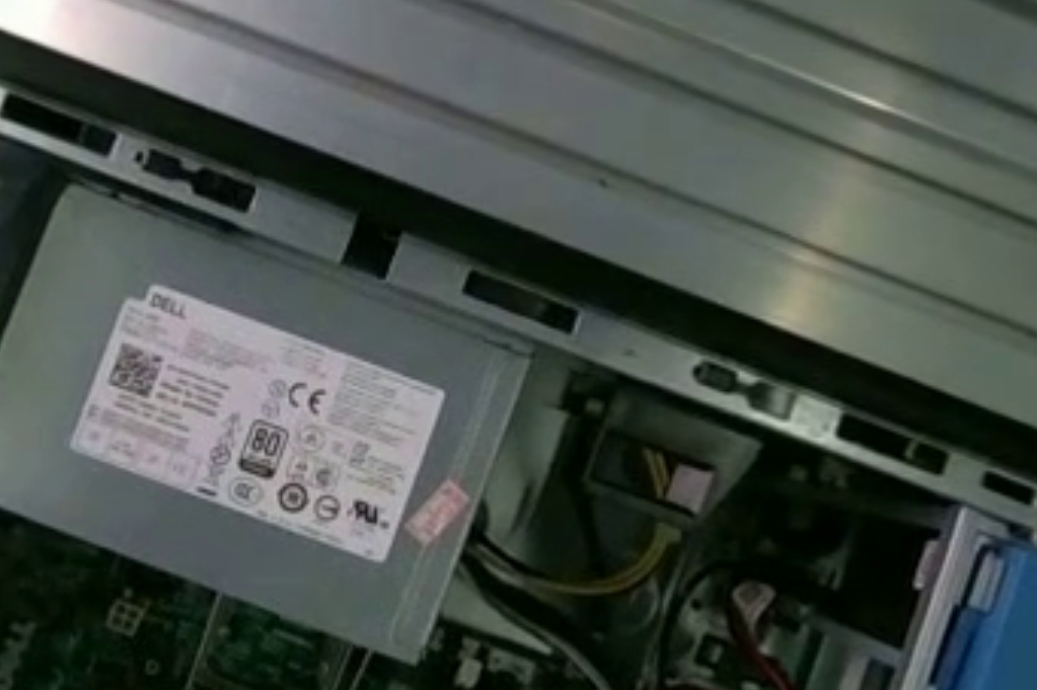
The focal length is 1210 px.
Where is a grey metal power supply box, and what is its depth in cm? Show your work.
Pixel: (220, 408)
Edges: (7, 327), (473, 503)
Size in the image = sqrt((473 - 7)**2 + (503 - 327)**2) = 498 px
Actual size ~ 11.6 cm
Depth = focal length * actual size / size in the image = 1210 * 11.6 / 498 = 28.2 cm
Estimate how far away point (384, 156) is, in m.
0.45
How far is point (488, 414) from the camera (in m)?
0.28
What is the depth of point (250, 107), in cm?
44.7
